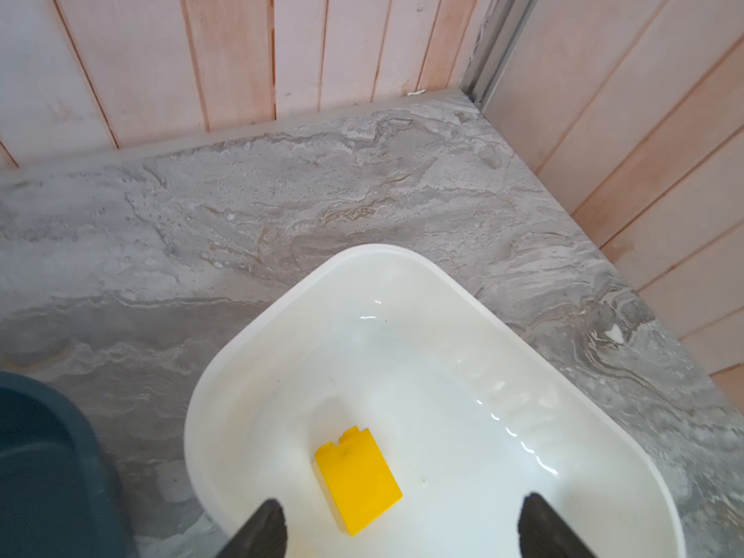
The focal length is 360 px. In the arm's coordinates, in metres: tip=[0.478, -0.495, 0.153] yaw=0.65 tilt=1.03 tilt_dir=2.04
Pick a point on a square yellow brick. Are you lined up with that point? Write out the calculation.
Square yellow brick: pixel (356, 474)
Going straight down, the gripper lands at: (333, 534)
Offset right in the image ≈ 0.005 m
Offset up in the image ≈ 0.025 m
Image right, in the arm's axes = (cos(yaw), sin(yaw)) = (cos(0.65), sin(0.65)) = (0.796, 0.605)
Image up, in the arm's axes = (-sin(yaw), cos(yaw)) = (-0.605, 0.796)
Move = offset right × image right + offset up × image up = 0.005 × (0.796, 0.605) + 0.025 × (-0.605, 0.796) = (-0.011, 0.023) m
Target = tip + move = (0.478, -0.495) + (-0.011, 0.023) = (0.467, -0.472) m
Length of the move = √((-0.011)² + 0.023²) = 0.025 m
Lined up (within 0.02 m)? 0.025 ≥ 0.02, so no
